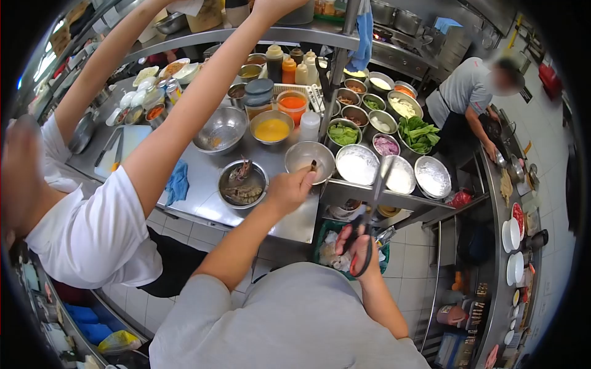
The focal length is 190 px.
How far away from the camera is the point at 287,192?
0.391 m

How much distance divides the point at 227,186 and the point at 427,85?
301.7cm

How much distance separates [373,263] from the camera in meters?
0.312

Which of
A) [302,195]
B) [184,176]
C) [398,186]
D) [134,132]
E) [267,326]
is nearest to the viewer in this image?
[267,326]

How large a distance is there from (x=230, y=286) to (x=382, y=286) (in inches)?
12.58

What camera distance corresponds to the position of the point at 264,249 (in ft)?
4.442

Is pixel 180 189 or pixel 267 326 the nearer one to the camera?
pixel 267 326

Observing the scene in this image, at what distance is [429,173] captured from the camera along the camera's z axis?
616 millimetres

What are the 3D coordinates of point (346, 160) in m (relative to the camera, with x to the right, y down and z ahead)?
(0.196, -0.097, 0.664)

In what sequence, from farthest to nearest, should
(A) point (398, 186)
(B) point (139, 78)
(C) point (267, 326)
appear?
(B) point (139, 78) > (A) point (398, 186) > (C) point (267, 326)

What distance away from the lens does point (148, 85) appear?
894 millimetres

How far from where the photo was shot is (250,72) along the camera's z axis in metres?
0.901

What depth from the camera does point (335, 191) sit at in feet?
3.021

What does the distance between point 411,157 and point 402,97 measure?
14.33 inches

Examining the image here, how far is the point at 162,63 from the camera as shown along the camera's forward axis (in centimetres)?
140.8

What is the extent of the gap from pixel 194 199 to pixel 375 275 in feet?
2.073

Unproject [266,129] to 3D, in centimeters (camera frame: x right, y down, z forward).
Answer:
(-10.7, -24.0, 76.6)

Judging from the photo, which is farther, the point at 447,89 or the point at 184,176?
the point at 447,89

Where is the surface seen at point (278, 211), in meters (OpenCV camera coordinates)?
(-0.028, 0.052, 0.395)

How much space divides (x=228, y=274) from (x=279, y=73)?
837 millimetres

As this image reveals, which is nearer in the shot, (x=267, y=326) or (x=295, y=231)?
(x=267, y=326)

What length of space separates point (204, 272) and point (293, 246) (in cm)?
107.5

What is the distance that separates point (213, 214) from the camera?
2.086 ft
